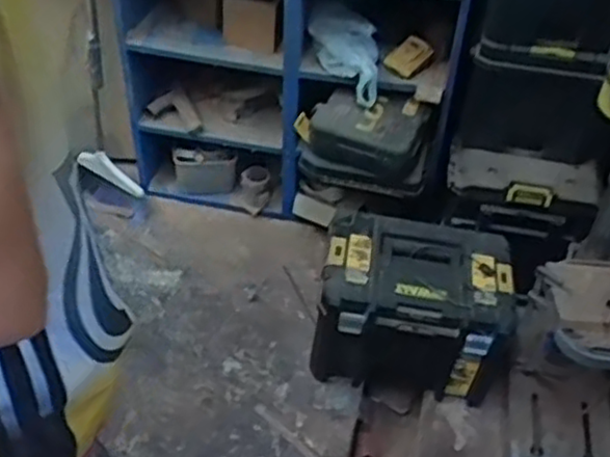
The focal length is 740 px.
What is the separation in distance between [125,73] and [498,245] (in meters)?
1.052

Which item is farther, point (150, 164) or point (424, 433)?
point (150, 164)

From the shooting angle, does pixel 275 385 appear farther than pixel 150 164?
No

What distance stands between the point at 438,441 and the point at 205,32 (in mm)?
1144

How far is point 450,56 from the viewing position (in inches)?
69.18

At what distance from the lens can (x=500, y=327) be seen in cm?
160.0

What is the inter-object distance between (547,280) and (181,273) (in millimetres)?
979

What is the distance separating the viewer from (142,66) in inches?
74.62

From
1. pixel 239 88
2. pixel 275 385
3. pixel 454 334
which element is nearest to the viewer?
pixel 454 334

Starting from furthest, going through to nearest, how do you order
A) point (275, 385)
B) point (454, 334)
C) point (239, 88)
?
point (239, 88), point (275, 385), point (454, 334)

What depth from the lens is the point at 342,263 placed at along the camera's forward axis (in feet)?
5.428

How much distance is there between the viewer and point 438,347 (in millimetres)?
1621

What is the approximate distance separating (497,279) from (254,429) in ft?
2.097

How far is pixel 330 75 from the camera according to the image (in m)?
1.783

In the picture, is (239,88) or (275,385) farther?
(239,88)

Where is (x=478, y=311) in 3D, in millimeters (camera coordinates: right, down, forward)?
(374, 178, 1585)

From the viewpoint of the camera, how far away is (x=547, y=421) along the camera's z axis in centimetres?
175.7

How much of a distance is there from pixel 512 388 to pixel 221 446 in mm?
693

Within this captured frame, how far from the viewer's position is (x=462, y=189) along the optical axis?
70.95 inches

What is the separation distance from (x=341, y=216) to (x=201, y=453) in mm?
636

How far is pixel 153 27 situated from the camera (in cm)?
184.2

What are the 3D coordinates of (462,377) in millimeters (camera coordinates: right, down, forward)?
(363, 343, 1693)

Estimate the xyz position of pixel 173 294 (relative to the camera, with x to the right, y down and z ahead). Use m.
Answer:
(-0.351, 0.175, 1.955)
